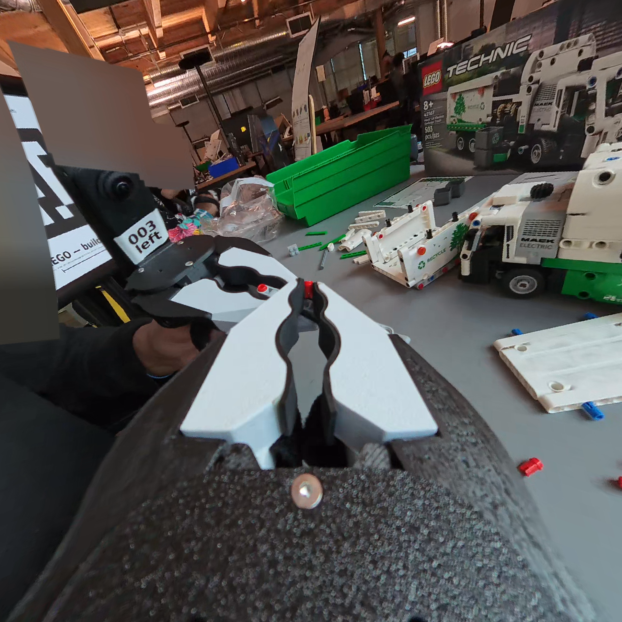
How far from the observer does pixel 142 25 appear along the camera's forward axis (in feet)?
14.608

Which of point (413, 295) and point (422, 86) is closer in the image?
point (413, 295)

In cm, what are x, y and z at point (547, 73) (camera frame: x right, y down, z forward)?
(30.8, -30.9, 33.9)

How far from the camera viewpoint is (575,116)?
1.113 feet

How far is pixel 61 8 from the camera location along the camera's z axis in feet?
7.980

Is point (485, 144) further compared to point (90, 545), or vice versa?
point (485, 144)

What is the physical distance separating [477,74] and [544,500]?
54.9 centimetres

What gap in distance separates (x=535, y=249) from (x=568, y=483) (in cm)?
15.2

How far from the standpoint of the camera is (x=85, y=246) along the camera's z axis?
459 millimetres

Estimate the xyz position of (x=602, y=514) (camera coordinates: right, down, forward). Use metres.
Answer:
(0.130, 0.091, 0.117)

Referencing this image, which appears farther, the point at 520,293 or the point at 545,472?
the point at 520,293

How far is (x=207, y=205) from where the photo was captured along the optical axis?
689 mm

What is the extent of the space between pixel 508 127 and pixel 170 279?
52.7 centimetres

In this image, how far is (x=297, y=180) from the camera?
19.36 inches

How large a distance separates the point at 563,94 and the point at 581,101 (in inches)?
0.91

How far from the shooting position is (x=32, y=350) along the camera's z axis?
0.275m

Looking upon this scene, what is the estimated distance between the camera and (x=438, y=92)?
0.457 meters
